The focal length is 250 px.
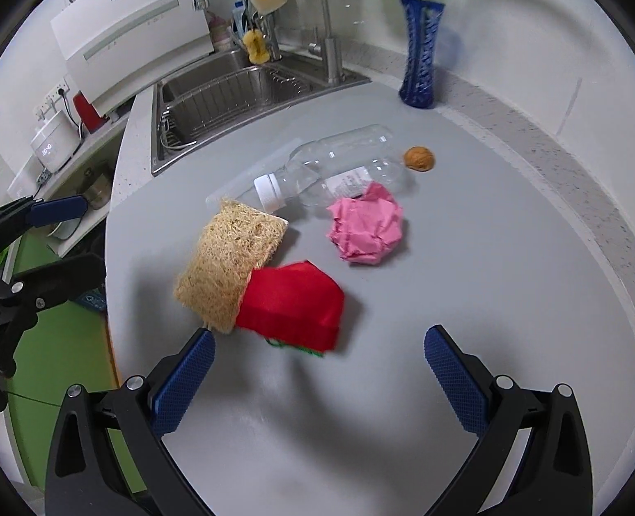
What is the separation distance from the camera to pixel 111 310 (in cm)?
20.3

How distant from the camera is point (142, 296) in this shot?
207 mm

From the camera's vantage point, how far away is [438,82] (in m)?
0.293

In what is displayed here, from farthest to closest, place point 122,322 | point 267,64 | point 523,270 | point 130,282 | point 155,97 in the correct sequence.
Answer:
1. point 155,97
2. point 267,64
3. point 130,282
4. point 122,322
5. point 523,270

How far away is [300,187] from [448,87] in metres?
0.309

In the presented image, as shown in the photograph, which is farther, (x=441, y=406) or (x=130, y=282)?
(x=130, y=282)

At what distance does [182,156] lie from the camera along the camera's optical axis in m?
0.309

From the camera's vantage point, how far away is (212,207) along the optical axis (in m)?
0.249

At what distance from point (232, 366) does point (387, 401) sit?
115 millimetres

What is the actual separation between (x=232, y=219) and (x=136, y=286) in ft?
0.439

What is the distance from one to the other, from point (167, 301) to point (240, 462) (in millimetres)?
152

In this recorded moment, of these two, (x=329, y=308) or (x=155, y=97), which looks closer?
(x=329, y=308)

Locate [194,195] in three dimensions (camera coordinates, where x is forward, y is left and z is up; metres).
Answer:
(0.263, 0.143, 0.073)

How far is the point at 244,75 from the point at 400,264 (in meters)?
0.625

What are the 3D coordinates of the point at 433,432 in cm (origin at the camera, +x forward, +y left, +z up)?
(13.0, -8.0, -12.0)

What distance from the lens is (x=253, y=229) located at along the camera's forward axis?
0.651 feet

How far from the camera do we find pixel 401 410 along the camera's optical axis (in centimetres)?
14.2

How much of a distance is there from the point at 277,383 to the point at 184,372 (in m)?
0.098

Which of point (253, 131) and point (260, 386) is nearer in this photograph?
point (260, 386)

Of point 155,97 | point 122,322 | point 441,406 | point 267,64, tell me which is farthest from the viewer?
point 155,97

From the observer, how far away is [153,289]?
0.688 feet

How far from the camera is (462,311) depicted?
16.9cm

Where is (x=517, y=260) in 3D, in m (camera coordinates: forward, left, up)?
(0.180, -0.186, -0.002)
